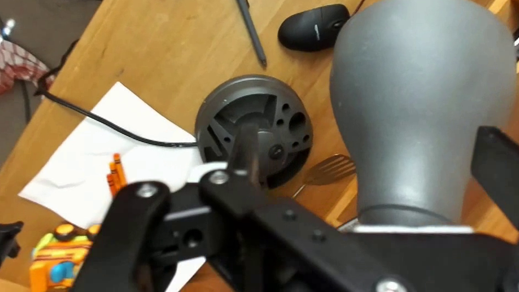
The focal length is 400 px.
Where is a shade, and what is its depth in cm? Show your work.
Position in the image: (423, 72)
Edge pixels: (333, 111), (509, 111)
Apparent size = 509 - 333 = 176 px
Real size ≈ 10.5 cm
Depth = focal length * real size / apparent size = 400 * 10.5 / 176 = 23.9 cm
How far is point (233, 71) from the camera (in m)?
0.576
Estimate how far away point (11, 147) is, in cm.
123.9
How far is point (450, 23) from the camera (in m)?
0.230
